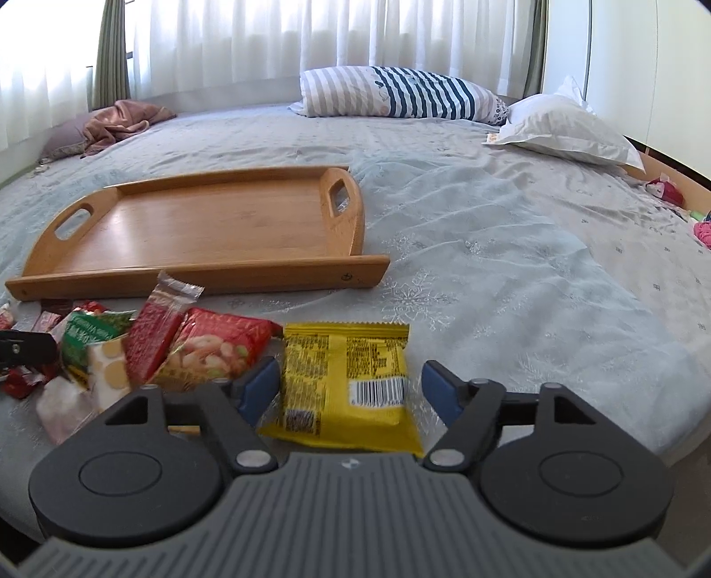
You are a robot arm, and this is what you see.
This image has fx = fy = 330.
Comparing the point at (625, 299) and the point at (191, 333), the smaller distance from the camera belongs to the point at (191, 333).
Comparing the point at (624, 337) and the point at (343, 24), the smaller distance from the camera belongs to the point at (624, 337).
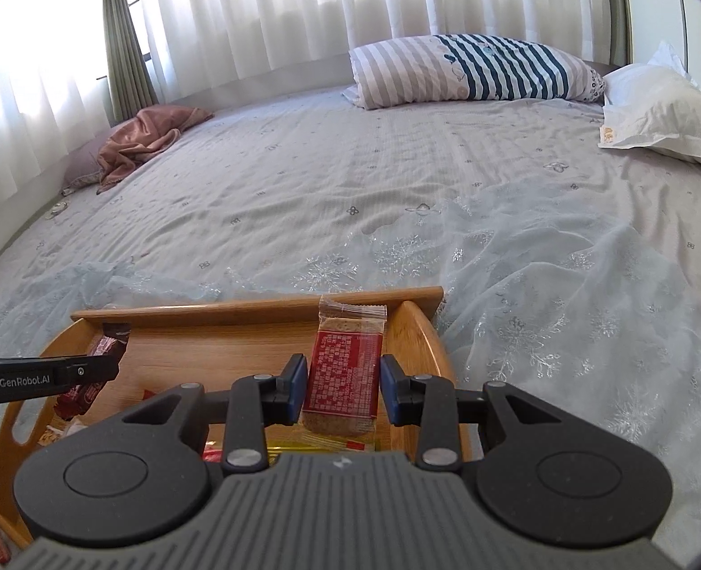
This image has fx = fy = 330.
Comparing the point at (412, 67) and the point at (217, 400), the smaller distance from the camera belongs to the point at (217, 400).
Comparing the point at (110, 234) and the point at (314, 33), the smaller distance from the camera belongs to the point at (110, 234).
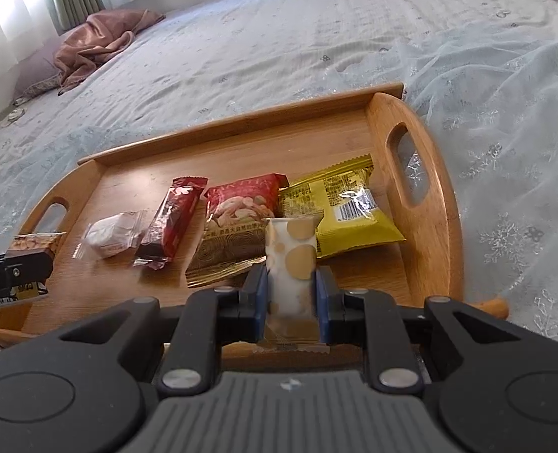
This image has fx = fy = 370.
Comparing the point at (140, 348) and the point at (278, 126), the smaller distance from the camera belongs to the point at (140, 348).
Comparing the point at (290, 57) and the point at (482, 269), the smaller distance from the camera belongs to the point at (482, 269).
